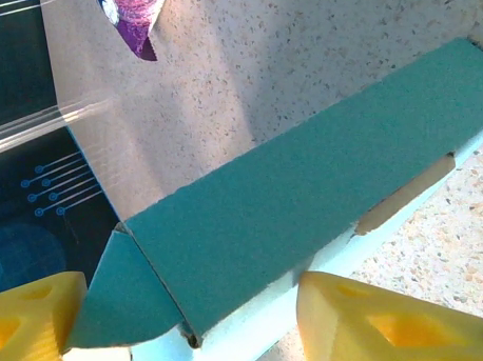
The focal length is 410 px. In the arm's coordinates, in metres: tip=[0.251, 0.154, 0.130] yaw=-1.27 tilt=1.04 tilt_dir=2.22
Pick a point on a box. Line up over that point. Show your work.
Box: pixel (312, 188)
Going straight down, the gripper lands at: (193, 293)
Offset right in the picture ≈ 0.000 m
Offset up in the picture ≈ 0.015 m
Picture right, in the arm's axes = (cos(yaw), sin(yaw)) = (cos(-1.27), sin(-1.27)) = (0.296, -0.955)
Picture up, in the arm's axes = (-sin(yaw), cos(yaw)) = (0.955, 0.296)
Move = offset right × picture right + offset up × picture up = 0.000 × (0.296, -0.955) + 0.015 × (0.955, 0.296) = (0.014, 0.004) m
Goal = tip + move = (0.251, 0.154) + (0.014, 0.004) = (0.265, 0.158) m
Distance to move = √(0.014² + 0.004²) = 0.015 m
Lined up to begin with (within 0.02 m)? 0.015 < 0.02, so yes
